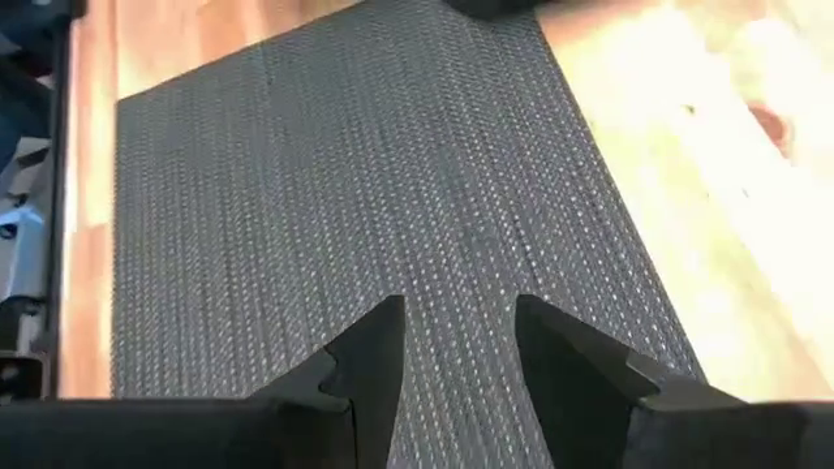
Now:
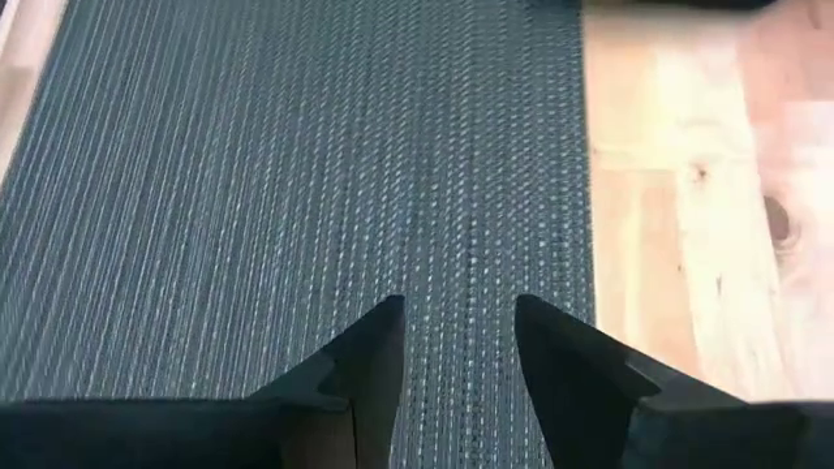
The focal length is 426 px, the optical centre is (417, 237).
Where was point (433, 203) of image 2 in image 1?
[474, 213]
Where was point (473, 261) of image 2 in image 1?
[528, 248]
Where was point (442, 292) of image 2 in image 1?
[511, 283]
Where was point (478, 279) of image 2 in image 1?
[538, 262]
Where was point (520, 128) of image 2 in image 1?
[523, 126]
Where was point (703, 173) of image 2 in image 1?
[691, 109]
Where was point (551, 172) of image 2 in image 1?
[564, 153]
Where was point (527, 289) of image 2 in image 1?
[582, 255]
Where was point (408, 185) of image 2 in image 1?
[448, 206]
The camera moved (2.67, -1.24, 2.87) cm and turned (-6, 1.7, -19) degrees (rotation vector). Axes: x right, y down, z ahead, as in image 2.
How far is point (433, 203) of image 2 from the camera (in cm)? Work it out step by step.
In image 1: (474, 213)
Lens distortion: small
Corrected for the turn = (474, 213) rotated by (6, -1.7, 19) degrees = (474, 187)
Parallax in x = 474 - 433 = 41 px
Pixels from centre = 474 - 417 = 57 px
Depth = (focal length * move right - pixels from centre * move ahead) / parallax = (426 * 2.67 - 57 * 2.87) / 41 = (1137.42 - 163.59) / 41 = 973.83 / 41 = 23.8 cm
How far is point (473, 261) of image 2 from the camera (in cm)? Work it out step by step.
In image 1: (528, 248)
Lens distortion: small
Corrected for the turn = (528, 248) rotated by (6, -1.7, 19) degrees = (512, 237)
Parallax in x = 512 - 473 = 39 px
Pixels from centre = 512 - 417 = 95 px
Depth = (focal length * move right - pixels from centre * move ahead) / parallax = (426 * 2.67 - 95 * 2.87) / 39 = (1137.42 - 272.65) / 39 = 864.77 / 39 = 22.2 cm
